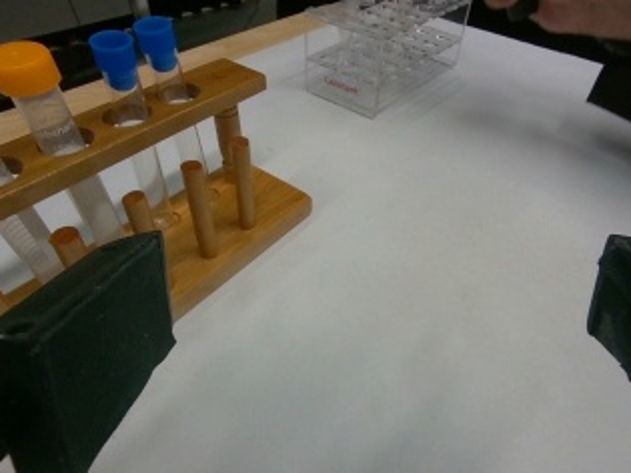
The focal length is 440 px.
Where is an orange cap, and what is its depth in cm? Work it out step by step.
Location: (21, 67)
Edges: (8, 42), (34, 94)
Apparent size = sqrt((34 - 8)**2 + (94 - 42)**2) = 58 px
Actual size ~ 2.1 cm
Distance = focal length * actual size / apparent size = 440 * 2.1 / 58 = 15.9 cm
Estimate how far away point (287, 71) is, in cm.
44.5
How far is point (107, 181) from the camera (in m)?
0.304
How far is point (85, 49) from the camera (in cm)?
188.0
